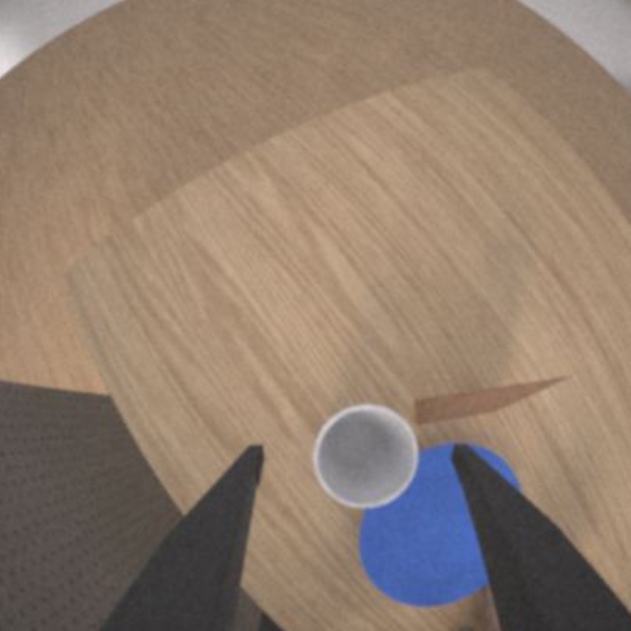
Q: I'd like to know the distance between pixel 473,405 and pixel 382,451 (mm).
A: 120 mm.
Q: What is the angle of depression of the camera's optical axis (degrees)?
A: 75°.
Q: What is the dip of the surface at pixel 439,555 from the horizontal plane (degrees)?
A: 0°.
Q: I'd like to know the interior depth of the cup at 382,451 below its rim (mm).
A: 113 mm.
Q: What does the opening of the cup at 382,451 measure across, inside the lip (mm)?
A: 90 mm.
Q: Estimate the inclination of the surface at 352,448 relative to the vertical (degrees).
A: 90°.
